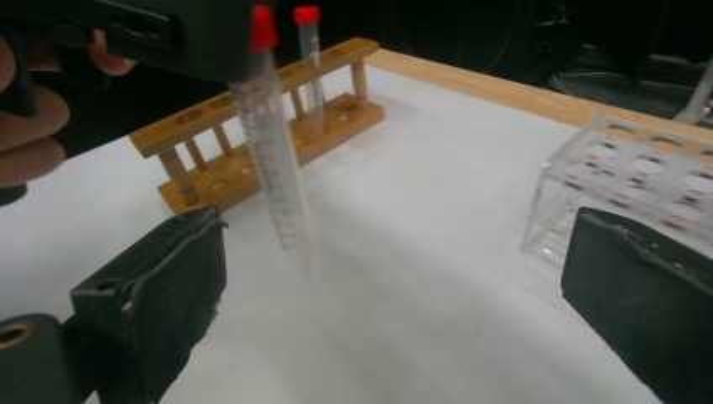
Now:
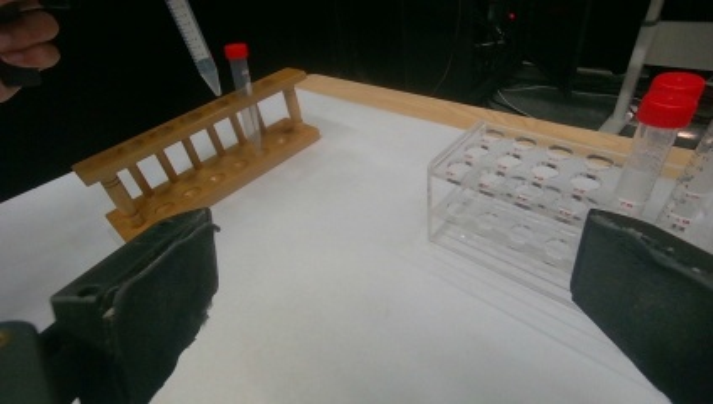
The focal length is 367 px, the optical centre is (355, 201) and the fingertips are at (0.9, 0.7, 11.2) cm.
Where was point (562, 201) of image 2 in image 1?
out of view
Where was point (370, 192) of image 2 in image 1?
[447, 185]
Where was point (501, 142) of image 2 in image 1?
[631, 141]
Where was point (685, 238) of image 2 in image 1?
out of view
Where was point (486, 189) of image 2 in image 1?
[620, 199]
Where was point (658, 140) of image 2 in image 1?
out of view
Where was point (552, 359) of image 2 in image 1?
out of view
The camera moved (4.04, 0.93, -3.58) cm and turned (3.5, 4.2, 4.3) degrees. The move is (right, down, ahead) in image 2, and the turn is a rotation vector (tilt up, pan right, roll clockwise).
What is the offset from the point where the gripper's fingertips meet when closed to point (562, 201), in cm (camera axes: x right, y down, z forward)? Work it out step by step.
Same point in image 1: out of view, so can't triangulate
Depth ≈ 21.5 cm
Right of the camera = (x − centre x) × depth ÷ focal length = (562 − 355) × 21.5 ÷ 367 = 12.1 cm
Down from the camera = (y − centre y) × depth ÷ focal length = (201 − 201) × 21.5 ÷ 367 = 0.0 cm
Offset = (right, down, depth) − fingertips = (12.1, 0.0, 21.5) − (0.9, 0.7, 11.2) = (11.2, -0.7, 10.3) cm
Between the fingers? no
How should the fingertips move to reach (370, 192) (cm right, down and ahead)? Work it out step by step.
Same point in image 1: (447, 185)
Lens distortion: small
Corrected for the turn = (447, 185) rotated by (-3.5, -4.2, -4.3) degrees = (418, 202)
Disparity in x = 418 − 370 = 48 px
Pixels from centre = 418 − 355 = 63 px
Depth = (focal length × move right − pixels from centre × move ahead) ÷ disparity = (367 × 4.04 − 63 × (-3.58)) ÷ 48 = (1482.68 − (-225.54)) ÷ 48 = 1708.22 ÷ 48 = 35.6 cm
Right of the camera = (x − centre x) × depth ÷ focal length = (370 − 355) × 35.6 ÷ 367 = 1.5 cm
Down from the camera = (y − centre y) × depth ÷ focal length = (192 − 201) × 35.6 ÷ 367 = -0.9 cm
Offset = (right, down, depth) − fingertips = (1.5, -0.9, 35.6) − (0.9, 0.7, 11.2) = (0.6, -1.6, 24.4) cm
Between the fingers? no
